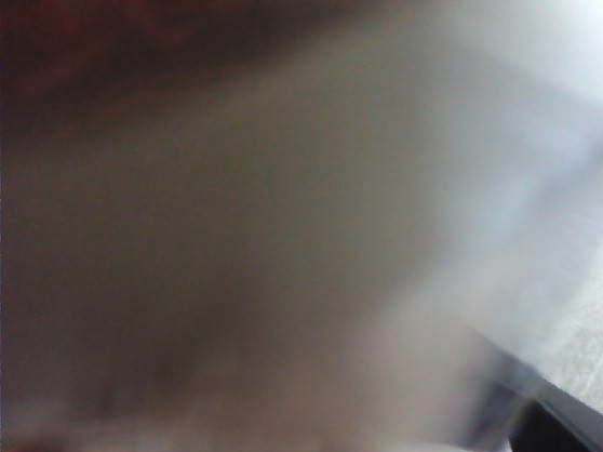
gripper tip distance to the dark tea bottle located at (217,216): 105 mm
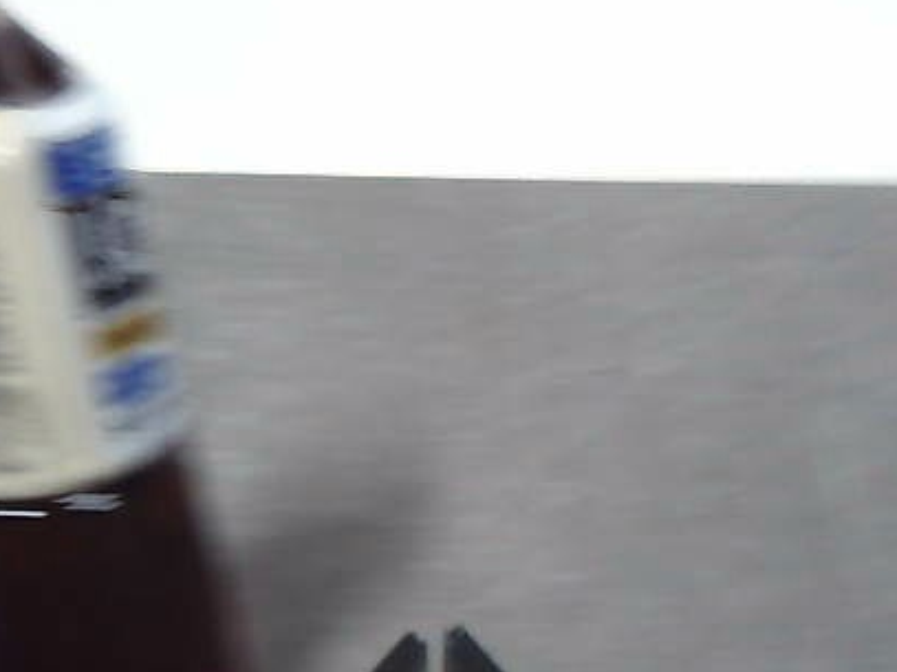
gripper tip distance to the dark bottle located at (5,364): 111 mm
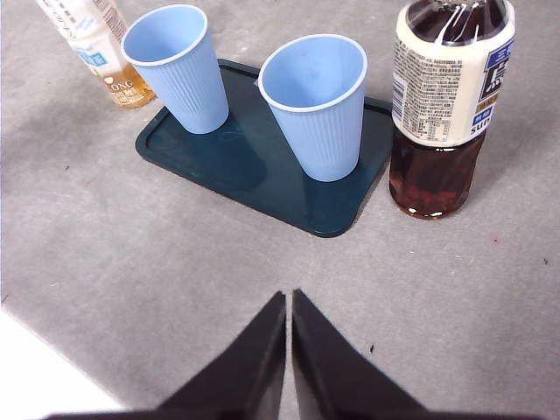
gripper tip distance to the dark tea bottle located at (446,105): 164 mm
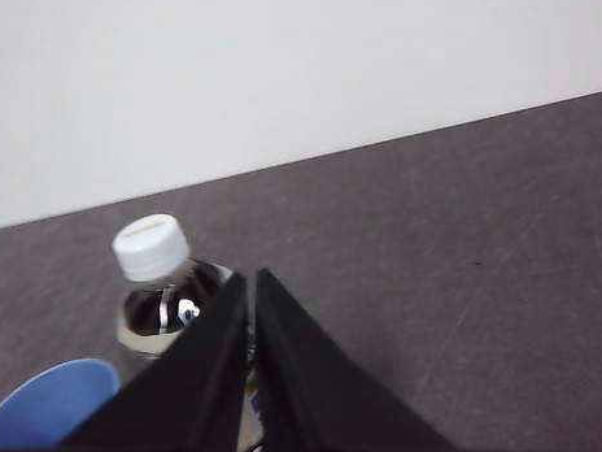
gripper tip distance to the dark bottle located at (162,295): 146 mm
